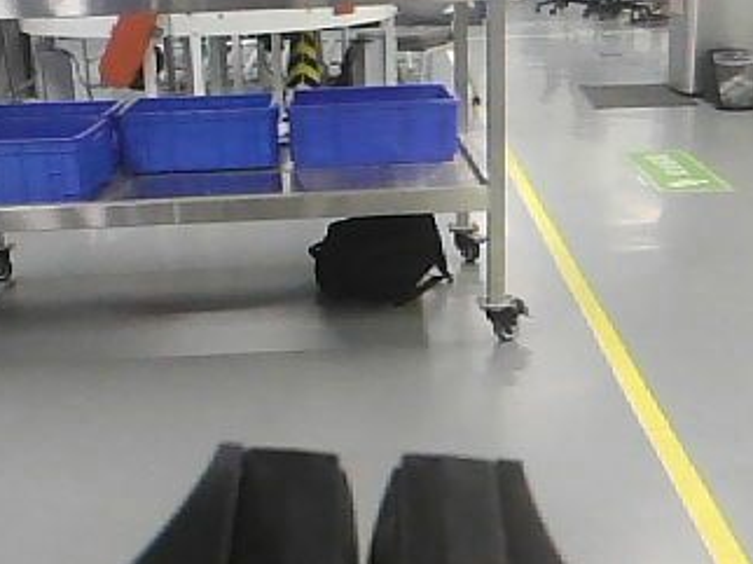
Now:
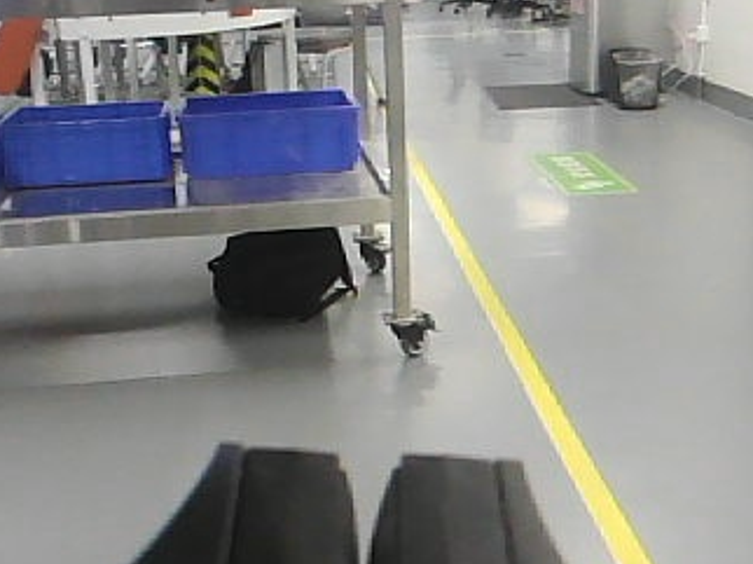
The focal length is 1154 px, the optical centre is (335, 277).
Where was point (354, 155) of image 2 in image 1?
[453, 147]
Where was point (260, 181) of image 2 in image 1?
[363, 170]
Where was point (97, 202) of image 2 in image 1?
[209, 187]
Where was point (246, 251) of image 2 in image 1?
[346, 237]
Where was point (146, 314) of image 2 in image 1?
[251, 295]
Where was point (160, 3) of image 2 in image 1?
[264, 1]
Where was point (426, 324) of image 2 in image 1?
[519, 309]
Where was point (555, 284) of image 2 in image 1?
[647, 276]
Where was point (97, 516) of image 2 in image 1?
hidden
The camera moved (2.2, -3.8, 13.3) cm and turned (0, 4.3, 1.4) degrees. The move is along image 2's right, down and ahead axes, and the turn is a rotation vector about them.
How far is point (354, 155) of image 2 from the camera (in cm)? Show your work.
Match in image 1: (453, 147)
Lens distortion: small
Without the rotation = (453, 147) rotated by (0, -4.3, -1.4) degrees = (363, 146)
Disparity in x = 363 − 354 = 9 px, too small to triangulate
Depth ≈ 277.0 cm
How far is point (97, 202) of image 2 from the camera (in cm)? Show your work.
Match in image 1: (209, 187)
Lens distortion: small
Without the rotation = (209, 187) rotated by (0, -4.3, -1.4) degrees = (118, 190)
Disparity in x = 118 − 97 = 21 px
Pixels from centre = 118 − 335 = -217 px
Depth = (focal length × move right − pixels from centre × move ahead) ÷ disparity = (1154 × 2.2 − (-217) × 13.3) ÷ 21 = (2538.8 − (-2886.1)) ÷ 21 = 5424.9 ÷ 21 = 258.3 cm
